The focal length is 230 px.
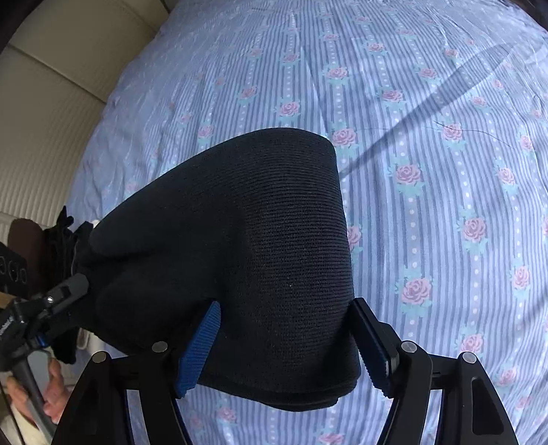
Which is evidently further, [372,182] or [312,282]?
[372,182]

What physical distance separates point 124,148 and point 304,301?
42.3cm

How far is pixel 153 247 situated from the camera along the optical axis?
12.0 centimetres

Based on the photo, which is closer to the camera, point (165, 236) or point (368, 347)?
point (368, 347)

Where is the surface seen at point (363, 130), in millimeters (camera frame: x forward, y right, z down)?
(170, 74, -79)

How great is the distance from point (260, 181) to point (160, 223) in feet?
0.205

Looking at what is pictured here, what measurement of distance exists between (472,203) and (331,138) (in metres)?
0.128

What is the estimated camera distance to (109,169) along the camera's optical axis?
353 mm

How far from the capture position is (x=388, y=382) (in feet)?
0.186

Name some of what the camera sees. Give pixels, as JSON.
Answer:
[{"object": "cream ribbed panel", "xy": [41, 152]}]

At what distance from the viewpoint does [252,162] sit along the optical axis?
0.108 metres

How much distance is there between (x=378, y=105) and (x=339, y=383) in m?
0.212

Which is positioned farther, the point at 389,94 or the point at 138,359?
the point at 389,94

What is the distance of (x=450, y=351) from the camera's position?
0.344ft

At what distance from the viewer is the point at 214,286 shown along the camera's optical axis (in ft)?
0.368

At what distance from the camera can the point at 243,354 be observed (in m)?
0.101

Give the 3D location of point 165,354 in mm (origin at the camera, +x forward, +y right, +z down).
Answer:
(68, -41, 48)

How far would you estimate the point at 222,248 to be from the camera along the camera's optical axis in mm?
112
